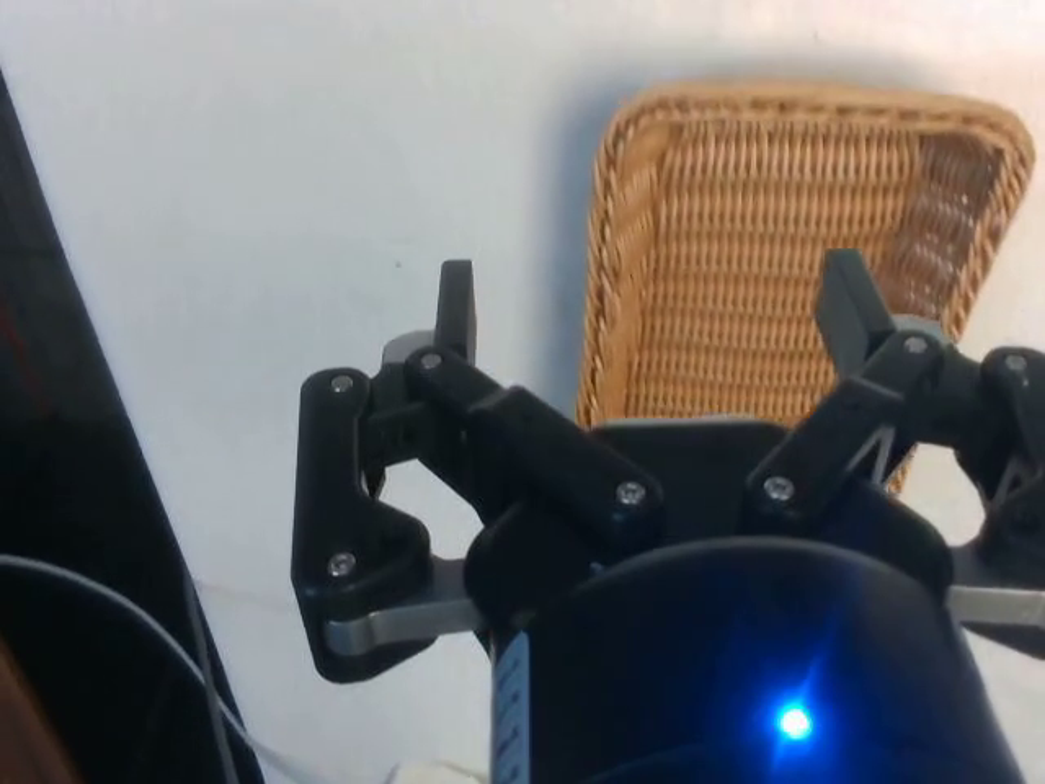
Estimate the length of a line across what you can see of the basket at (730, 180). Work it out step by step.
Actual size ≈ 19.4 cm
Edges: (588, 254), (993, 254)
Size in pixels = 993 - 588 = 405 px
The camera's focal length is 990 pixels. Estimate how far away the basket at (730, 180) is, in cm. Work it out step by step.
Depth = focal length · actual size / size in pixels = 990 · 19.4 / 405 = 47.4 cm
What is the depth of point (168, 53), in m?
0.483
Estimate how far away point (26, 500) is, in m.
1.574
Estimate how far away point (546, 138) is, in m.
0.506
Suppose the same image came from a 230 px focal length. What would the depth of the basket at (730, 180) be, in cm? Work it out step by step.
Depth = focal length · actual size / size in pixels = 230 · 19.4 / 405 = 11.0 cm
